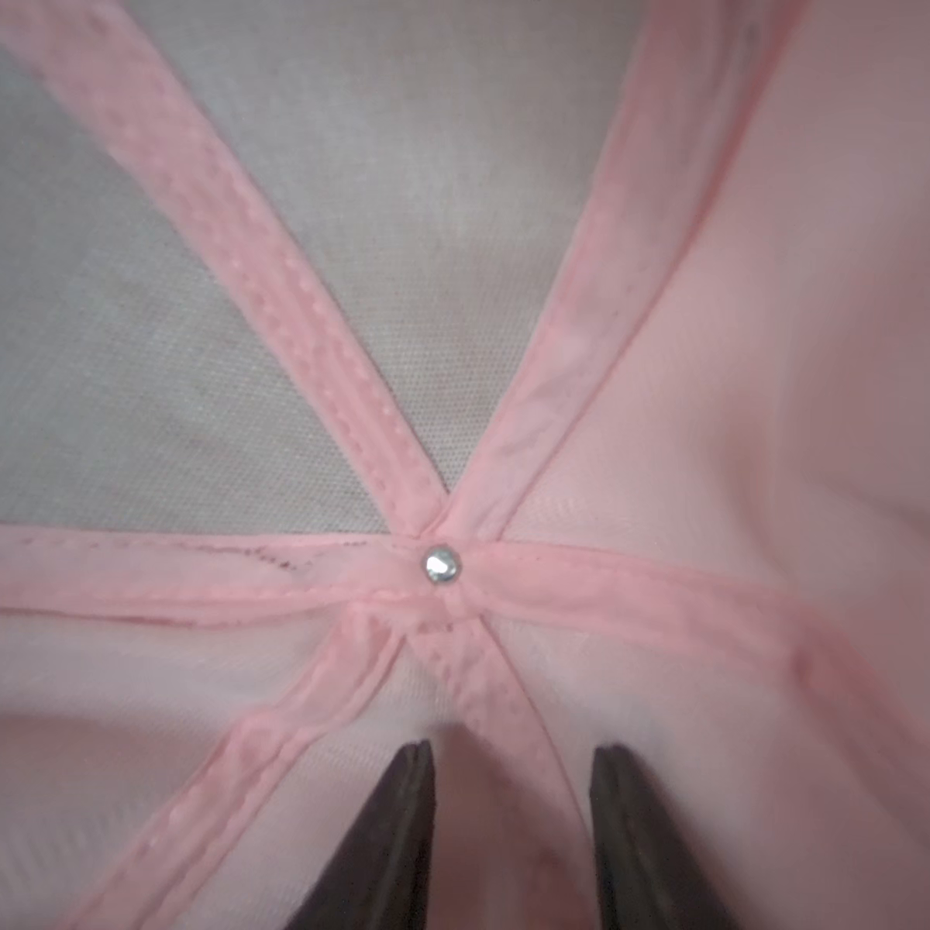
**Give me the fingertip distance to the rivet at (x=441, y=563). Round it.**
That's about 4 centimeters.

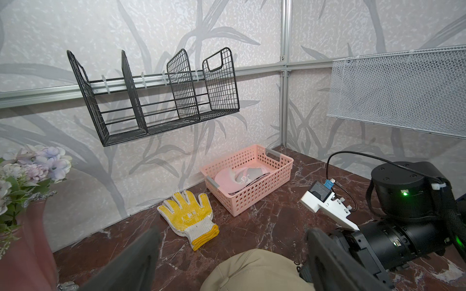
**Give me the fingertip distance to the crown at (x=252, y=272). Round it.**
That's about 21 centimeters.

